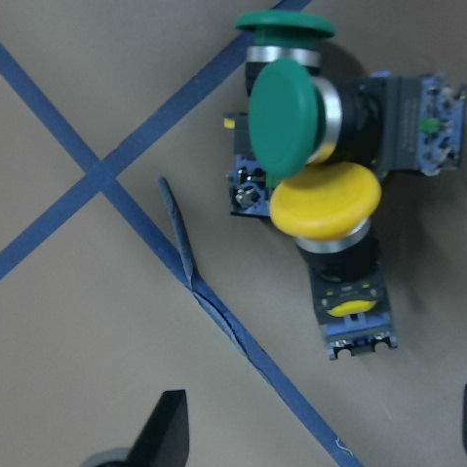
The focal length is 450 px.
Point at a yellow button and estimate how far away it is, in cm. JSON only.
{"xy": [321, 204], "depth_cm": 14.8}
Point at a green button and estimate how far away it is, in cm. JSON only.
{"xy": [285, 99], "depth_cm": 14.0}
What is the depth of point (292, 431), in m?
0.232
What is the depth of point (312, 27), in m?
0.161
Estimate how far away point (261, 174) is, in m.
0.177
